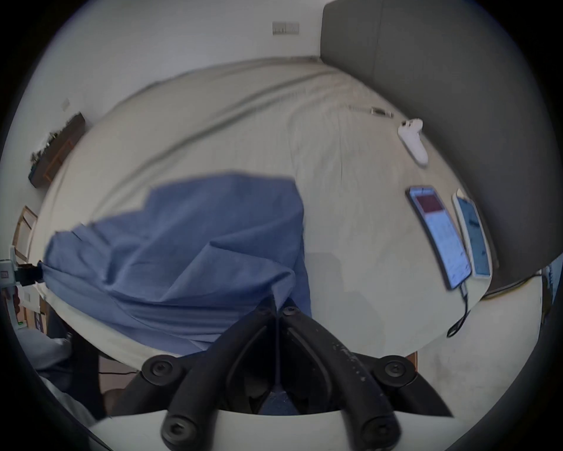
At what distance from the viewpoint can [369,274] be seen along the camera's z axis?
0.158m

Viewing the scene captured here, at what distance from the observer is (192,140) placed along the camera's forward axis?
0.872 feet

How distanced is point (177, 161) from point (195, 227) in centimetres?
15.2

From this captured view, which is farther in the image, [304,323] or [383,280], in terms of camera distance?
[383,280]

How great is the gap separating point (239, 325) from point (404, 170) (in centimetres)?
31.7

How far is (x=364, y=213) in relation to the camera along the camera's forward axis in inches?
7.47

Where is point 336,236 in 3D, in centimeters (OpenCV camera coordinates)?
(6.1, 1.2, 17.7)

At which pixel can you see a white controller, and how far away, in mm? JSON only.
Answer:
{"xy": [413, 141], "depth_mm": 244}

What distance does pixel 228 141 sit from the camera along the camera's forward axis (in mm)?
258

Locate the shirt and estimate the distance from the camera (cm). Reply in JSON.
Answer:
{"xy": [189, 245], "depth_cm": 16.6}

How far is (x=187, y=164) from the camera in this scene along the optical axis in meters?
0.234

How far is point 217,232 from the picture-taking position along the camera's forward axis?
0.172m

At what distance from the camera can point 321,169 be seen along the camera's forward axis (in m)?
0.222

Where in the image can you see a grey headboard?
(444, 76)

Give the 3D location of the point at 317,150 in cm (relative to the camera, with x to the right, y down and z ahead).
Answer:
(5.6, -11.6, 24.1)

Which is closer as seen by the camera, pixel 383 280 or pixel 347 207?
pixel 383 280

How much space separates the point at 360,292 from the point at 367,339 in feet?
0.169

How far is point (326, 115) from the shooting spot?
30.0 centimetres

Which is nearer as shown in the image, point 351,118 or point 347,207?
point 347,207

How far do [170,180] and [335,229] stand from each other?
0.251 meters
